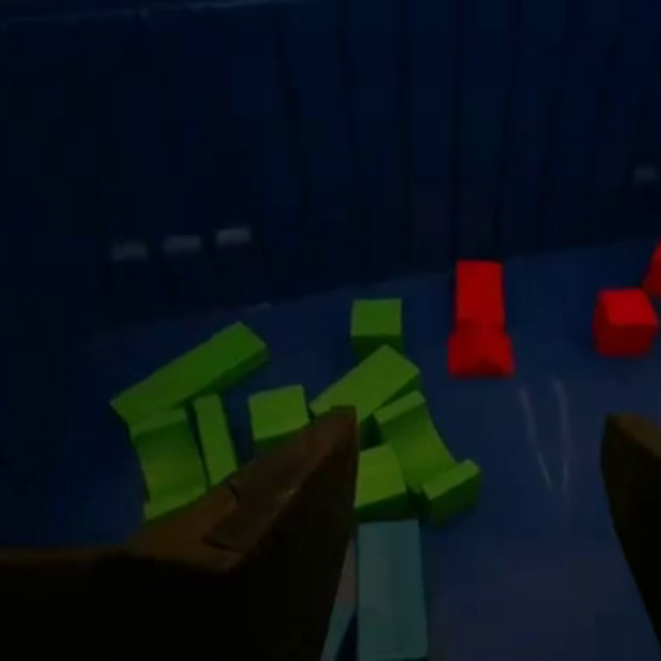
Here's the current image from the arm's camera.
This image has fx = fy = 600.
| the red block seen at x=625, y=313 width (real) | 3.9 cm |
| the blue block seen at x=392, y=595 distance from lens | 24.9 cm |
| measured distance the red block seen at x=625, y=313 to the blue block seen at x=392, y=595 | 22.4 cm |
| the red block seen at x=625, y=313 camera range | 37.2 cm |
